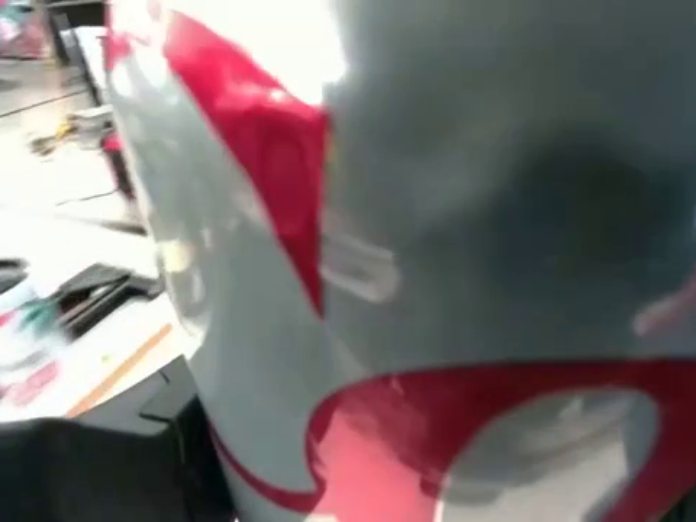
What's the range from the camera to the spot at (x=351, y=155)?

1.8 inches

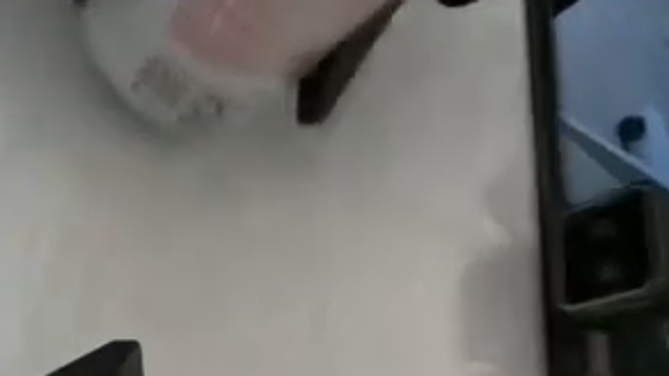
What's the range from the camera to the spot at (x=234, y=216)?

9.4 inches

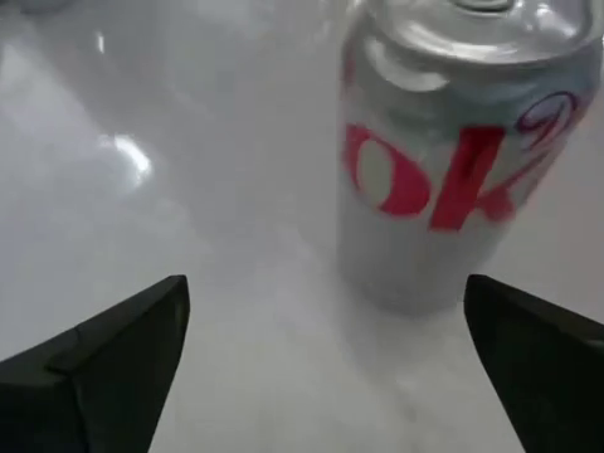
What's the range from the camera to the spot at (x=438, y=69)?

3.8 inches

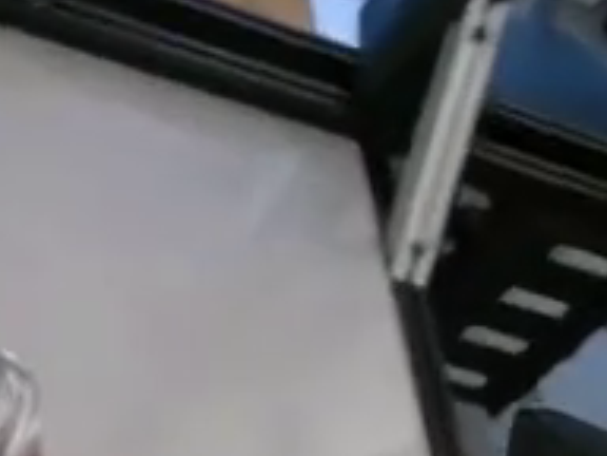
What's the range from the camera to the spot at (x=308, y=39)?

25.7 inches

